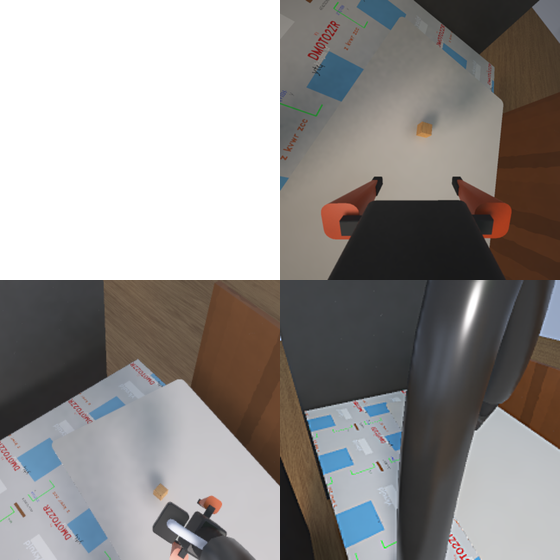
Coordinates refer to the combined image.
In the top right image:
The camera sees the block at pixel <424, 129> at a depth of twenty-five centimetres.
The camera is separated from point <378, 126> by twenty-four centimetres.
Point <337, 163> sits twenty centimetres from the camera.
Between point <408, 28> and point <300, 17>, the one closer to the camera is point <300, 17>.
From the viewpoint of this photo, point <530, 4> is forty-three centimetres away.
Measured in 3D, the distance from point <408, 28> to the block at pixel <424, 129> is twenty-six centimetres.
